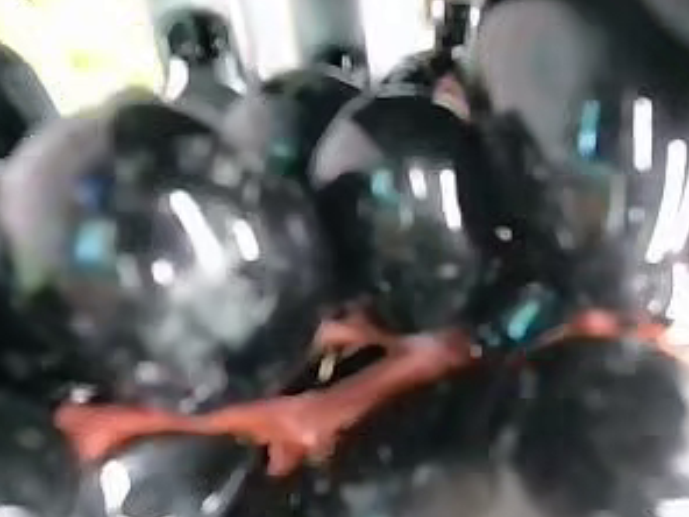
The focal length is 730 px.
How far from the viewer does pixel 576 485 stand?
0.189 ft

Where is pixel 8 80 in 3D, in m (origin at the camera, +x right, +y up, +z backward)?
(-0.047, 0.025, -0.114)

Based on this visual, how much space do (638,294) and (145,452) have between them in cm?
5.3

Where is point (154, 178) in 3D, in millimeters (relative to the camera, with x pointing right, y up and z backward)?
(-16, 7, -66)

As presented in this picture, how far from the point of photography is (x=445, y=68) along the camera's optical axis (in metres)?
0.137

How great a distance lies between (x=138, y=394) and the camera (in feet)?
0.228

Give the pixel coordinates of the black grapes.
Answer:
(254, 425)

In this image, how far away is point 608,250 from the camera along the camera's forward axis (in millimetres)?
70

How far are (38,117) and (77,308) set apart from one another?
60mm

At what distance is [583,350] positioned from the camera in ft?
0.220

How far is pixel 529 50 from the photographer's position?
7.2 centimetres

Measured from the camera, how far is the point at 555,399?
6.4 centimetres

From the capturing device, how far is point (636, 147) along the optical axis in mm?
66
